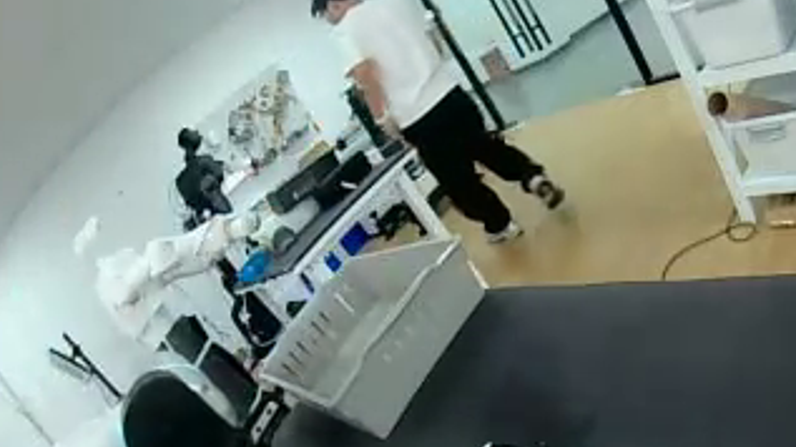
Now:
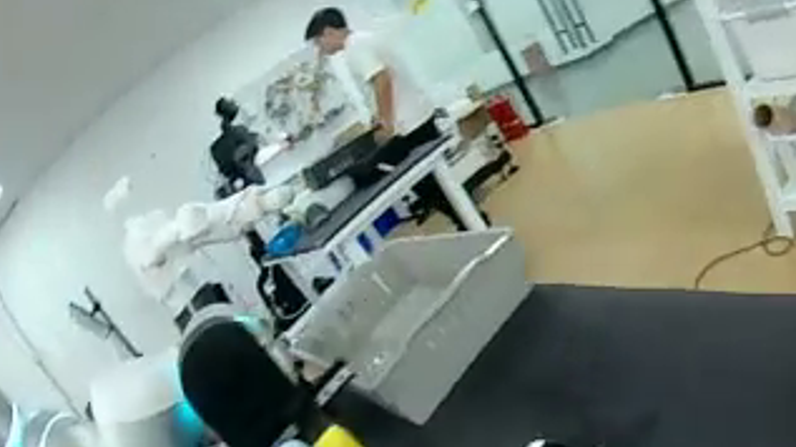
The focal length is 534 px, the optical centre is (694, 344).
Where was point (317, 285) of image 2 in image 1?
[291, 308]
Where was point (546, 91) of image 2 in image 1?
[506, 96]
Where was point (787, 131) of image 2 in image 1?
[743, 117]
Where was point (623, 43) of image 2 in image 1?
[580, 43]
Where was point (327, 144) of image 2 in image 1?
[292, 166]
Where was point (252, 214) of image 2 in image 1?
[220, 243]
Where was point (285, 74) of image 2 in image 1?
[246, 99]
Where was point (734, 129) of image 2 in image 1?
[691, 119]
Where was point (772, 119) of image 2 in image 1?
[727, 106]
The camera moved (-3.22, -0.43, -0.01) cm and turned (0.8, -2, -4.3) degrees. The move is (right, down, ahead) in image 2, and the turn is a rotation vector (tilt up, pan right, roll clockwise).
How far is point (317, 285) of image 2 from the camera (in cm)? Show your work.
Match in image 1: (291, 308)
Lens distortion: too large to triangulate
Depth ≈ 260.6 cm
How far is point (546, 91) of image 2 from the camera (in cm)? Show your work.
Match in image 1: (506, 96)
Lens distortion: too large to triangulate
Depth ≈ 402.1 cm
